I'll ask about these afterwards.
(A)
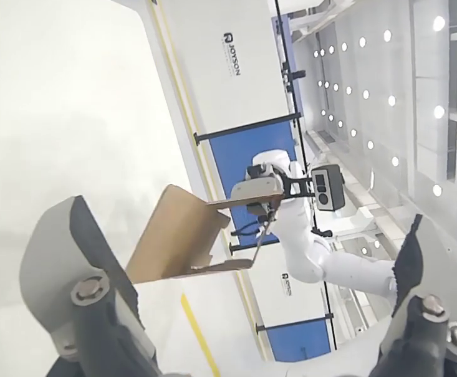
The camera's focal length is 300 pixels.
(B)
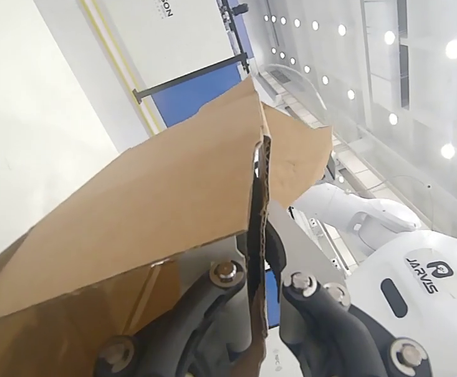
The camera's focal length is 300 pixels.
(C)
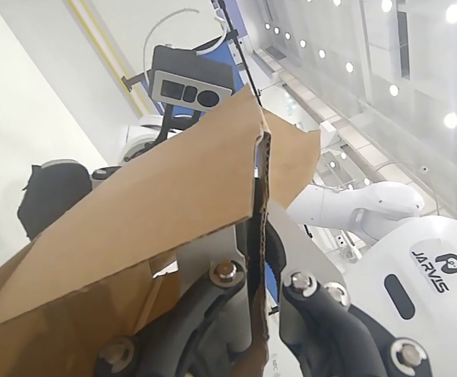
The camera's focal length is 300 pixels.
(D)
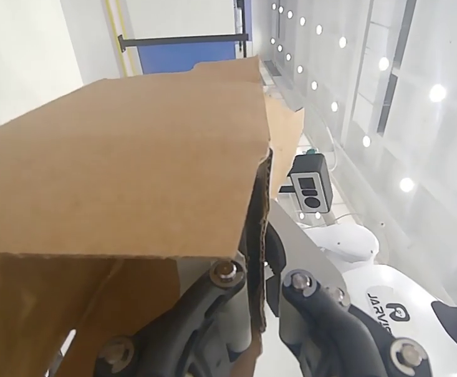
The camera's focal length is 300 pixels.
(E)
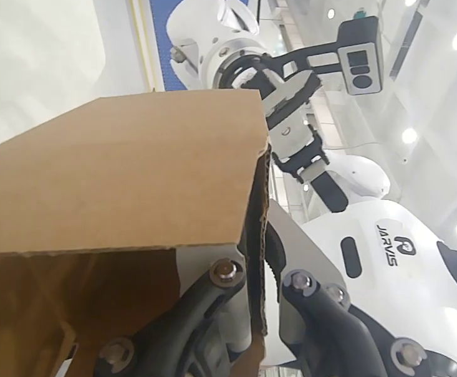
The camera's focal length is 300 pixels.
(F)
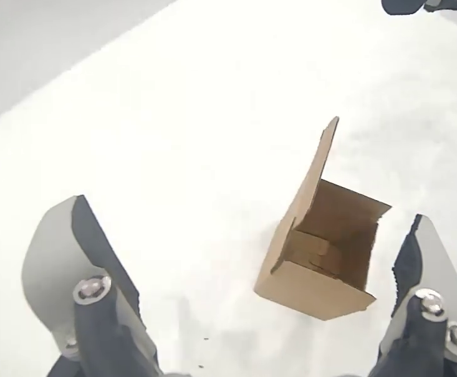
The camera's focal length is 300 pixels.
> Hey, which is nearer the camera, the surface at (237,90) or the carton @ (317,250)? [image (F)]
carton @ (317,250)
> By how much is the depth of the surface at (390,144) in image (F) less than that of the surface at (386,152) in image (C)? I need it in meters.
5.77
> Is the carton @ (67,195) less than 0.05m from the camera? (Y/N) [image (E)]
N.
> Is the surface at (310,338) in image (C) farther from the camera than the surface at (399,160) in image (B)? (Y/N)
N.
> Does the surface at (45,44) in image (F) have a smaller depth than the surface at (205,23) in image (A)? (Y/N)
Y.
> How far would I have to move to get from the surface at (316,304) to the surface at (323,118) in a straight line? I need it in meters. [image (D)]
7.79
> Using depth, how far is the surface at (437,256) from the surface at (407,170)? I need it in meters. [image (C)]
6.39
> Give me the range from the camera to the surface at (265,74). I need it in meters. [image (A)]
3.11
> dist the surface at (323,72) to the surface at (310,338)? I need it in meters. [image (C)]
8.19
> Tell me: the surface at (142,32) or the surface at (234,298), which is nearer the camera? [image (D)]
surface at (234,298)
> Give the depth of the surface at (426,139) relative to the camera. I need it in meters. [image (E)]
4.75
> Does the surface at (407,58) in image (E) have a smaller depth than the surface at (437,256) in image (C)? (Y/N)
N.
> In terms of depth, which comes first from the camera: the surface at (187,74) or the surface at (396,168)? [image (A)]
surface at (187,74)
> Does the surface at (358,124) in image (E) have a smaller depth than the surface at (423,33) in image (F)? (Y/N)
N.
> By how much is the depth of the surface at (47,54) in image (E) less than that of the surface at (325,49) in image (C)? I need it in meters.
6.49
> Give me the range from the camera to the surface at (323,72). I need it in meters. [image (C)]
7.35
